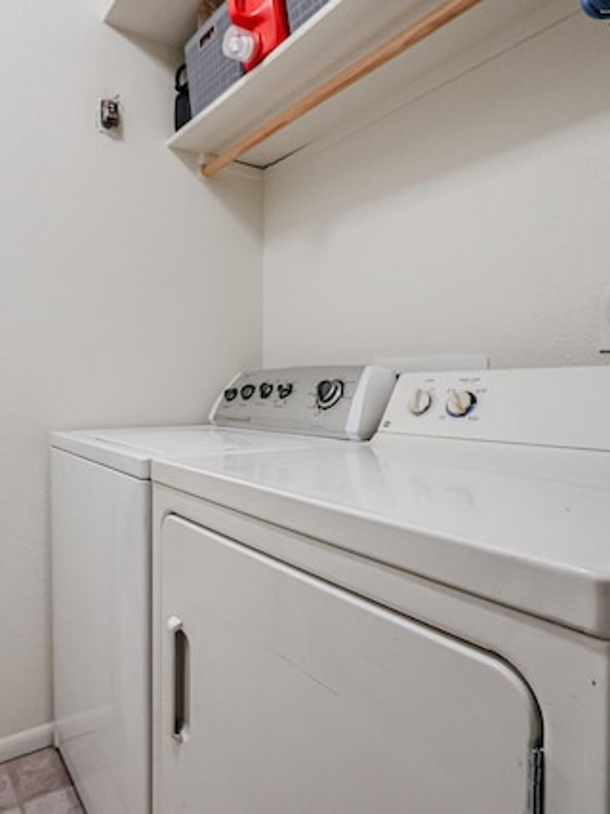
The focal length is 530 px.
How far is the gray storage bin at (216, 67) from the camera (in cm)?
149.7
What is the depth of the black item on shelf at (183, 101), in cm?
168.0
